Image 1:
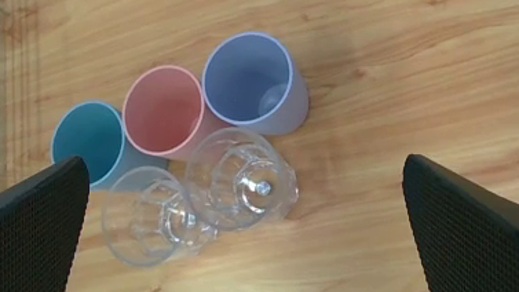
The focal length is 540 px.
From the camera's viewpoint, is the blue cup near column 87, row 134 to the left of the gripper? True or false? True
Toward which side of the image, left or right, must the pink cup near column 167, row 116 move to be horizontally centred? right
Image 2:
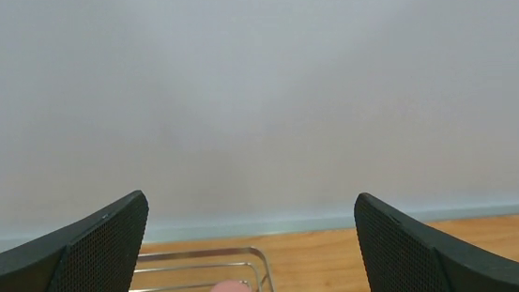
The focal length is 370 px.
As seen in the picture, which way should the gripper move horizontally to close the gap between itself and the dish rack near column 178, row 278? left
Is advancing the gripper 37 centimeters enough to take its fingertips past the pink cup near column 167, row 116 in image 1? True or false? True
